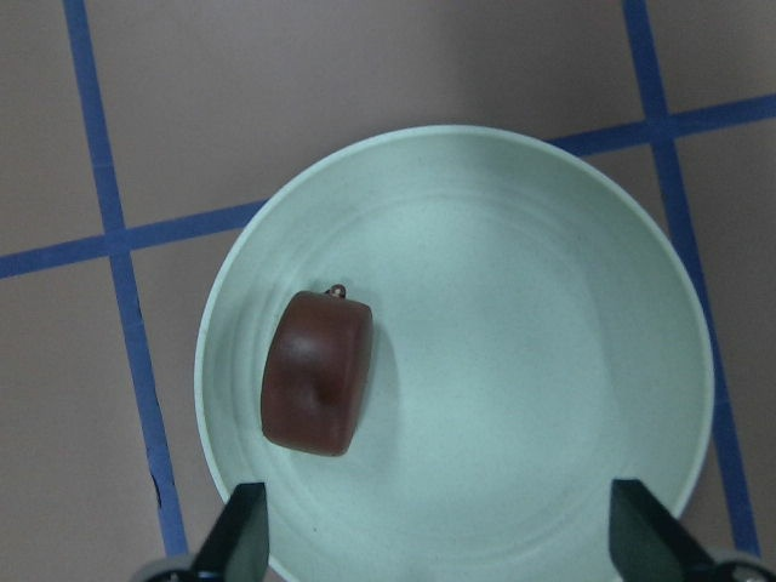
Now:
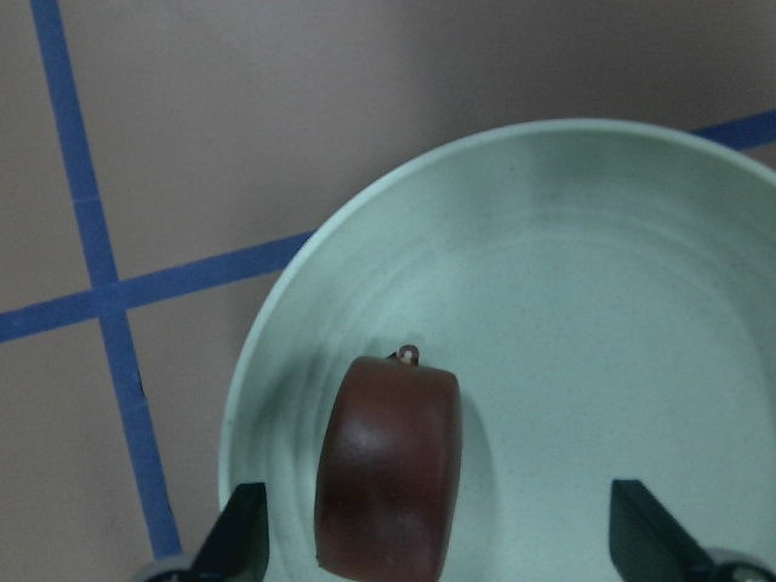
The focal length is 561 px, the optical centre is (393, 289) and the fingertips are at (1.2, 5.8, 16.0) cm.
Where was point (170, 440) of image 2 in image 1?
[159, 350]
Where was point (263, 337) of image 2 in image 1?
[231, 272]
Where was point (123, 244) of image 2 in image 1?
[129, 200]
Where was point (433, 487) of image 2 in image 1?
[344, 379]
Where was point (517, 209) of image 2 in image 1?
[424, 189]
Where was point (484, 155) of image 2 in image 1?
[398, 148]
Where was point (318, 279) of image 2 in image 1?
[273, 233]
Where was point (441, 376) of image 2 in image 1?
[358, 307]
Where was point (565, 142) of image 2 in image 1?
[457, 142]
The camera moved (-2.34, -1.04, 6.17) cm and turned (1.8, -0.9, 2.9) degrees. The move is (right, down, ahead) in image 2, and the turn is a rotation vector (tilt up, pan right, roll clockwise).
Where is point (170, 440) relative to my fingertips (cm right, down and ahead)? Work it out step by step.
Match in image 1: (159, 350)
Lens distortion: small
With the camera's turn undone = (159, 350) rotated by (-1.8, 0.9, -2.9) degrees = (172, 379)
Disparity in y = 379 - 440 = -61 px
Pixels from centre = 379 - 289 = 90 px
Depth = (focal length * move down - pixels from centre * move ahead) / disparity = (561 * (-1.04) - 90 * 6.17) / (-61) = (-583.44 - 555.3) / (-61) = -1138.74 / (-61) = 18.7 cm
Right of the camera = (x - centre x) * depth / focal length = (170 - 393) * 18.7 / 561 = -7.4 cm
Down from the camera = (y - centre y) * depth / focal length = (440 - 289) * 18.7 / 561 = 5.0 cm
Offset = (right, down, depth) - fingertips = (-7.4, 5.0, 18.7) - (1.2, 5.8, 16.0) = (-8.6, -0.8, 2.7) cm
If I closed now, would that point be between the fingertips? no
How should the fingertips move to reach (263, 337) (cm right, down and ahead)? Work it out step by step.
Match in image 1: (231, 272)
Lens distortion: small
With the camera's turn undone = (231, 272) rotated by (-1.8, 0.9, -2.9) degrees = (240, 298)
Disparity in y = 298 - 337 = -39 px
Pixels from centre = 298 - 289 = 9 px
Depth = (focal length * move down - pixels from centre * move ahead) / disparity = (561 * (-1.04) - 9 * 6.17) / (-39) = (-583.44 - 55.53) / (-39) = -638.97 / (-39) = 16.4 cm
Right of the camera = (x - centre x) * depth / focal length = (263 - 393) * 16.4 / 561 = -3.8 cm
Down from the camera = (y - centre y) * depth / focal length = (337 - 289) * 16.4 / 561 = 1.4 cm
Offset = (right, down, depth) - fingertips = (-3.8, 1.4, 16.4) - (1.2, 5.8, 16.0) = (-5.0, -4.4, 0.4) cm
If I closed now, would that point be between the fingertips? no
